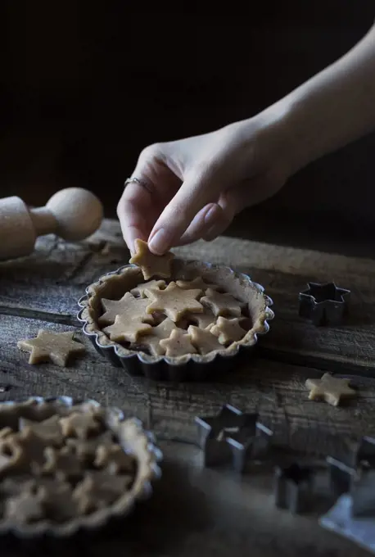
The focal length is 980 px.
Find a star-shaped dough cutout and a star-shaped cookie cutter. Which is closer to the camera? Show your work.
Star-shaped dough cutout: pixel (51, 347), depth ≈ 64.1 cm
Star-shaped cookie cutter: pixel (232, 438), depth ≈ 57.3 cm
Compare the depths: 57.3 < 64.1
Closer to the camera: star-shaped cookie cutter
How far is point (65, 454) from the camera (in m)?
0.54
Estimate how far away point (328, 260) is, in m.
0.77
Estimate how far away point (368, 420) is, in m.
0.60
